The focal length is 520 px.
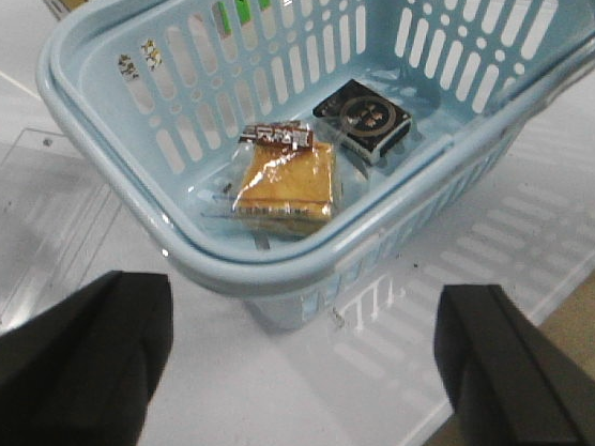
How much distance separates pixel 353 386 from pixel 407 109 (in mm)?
255

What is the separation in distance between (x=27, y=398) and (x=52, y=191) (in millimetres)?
445

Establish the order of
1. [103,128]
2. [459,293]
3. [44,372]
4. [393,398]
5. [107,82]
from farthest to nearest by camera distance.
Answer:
[393,398] > [107,82] > [103,128] > [459,293] > [44,372]

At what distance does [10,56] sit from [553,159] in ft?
1.84

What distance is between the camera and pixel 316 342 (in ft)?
1.30

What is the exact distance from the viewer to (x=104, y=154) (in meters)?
0.26

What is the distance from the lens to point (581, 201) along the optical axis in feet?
1.43

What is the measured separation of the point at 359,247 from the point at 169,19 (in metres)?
0.21

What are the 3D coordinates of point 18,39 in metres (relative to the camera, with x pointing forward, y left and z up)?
(0.582, 0.307, 0.203)

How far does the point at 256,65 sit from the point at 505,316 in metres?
0.38

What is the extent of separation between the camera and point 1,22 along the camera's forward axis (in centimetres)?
59.7

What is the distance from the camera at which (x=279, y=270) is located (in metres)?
0.23

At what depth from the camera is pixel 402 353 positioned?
0.39 meters

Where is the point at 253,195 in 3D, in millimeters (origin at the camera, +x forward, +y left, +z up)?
(400, 34, 21)

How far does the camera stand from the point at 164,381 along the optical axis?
391mm

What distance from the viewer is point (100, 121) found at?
26.8 centimetres

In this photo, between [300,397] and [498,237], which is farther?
[498,237]

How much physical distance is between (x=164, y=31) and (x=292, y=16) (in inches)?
4.80

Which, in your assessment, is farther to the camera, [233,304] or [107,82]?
[233,304]

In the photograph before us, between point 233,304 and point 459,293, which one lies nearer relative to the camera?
point 459,293

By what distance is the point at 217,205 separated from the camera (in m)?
0.45

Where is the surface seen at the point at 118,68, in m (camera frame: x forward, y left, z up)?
(0.346, 0.118, 0.102)

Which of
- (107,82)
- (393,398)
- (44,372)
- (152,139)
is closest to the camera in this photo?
(44,372)
